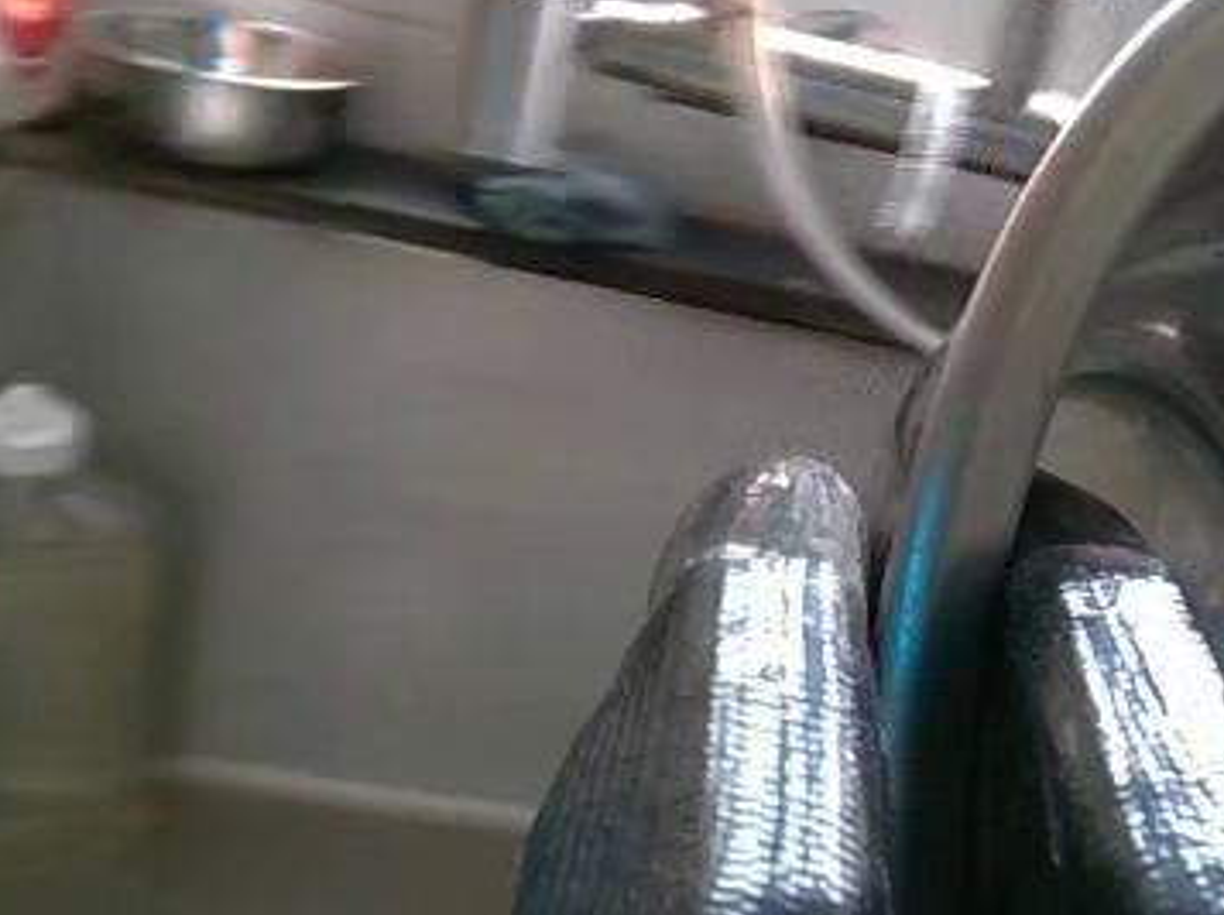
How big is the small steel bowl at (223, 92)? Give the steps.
Actual size: about 7.8 cm
Opposite edges: (91, 74), (346, 110)
Apparent size = sqrt((346 - 91)^2 + (110 - 74)^2) = 258 px
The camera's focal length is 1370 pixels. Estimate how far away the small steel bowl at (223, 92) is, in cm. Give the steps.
Depth = focal length * actual size / apparent size = 1370 * 7.8 / 258 = 41.4 cm
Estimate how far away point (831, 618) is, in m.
0.072
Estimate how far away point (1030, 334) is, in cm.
8.1
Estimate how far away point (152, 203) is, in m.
0.430
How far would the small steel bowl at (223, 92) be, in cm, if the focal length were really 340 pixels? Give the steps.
Depth = focal length * actual size / apparent size = 340 * 7.8 / 258 = 10.3 cm
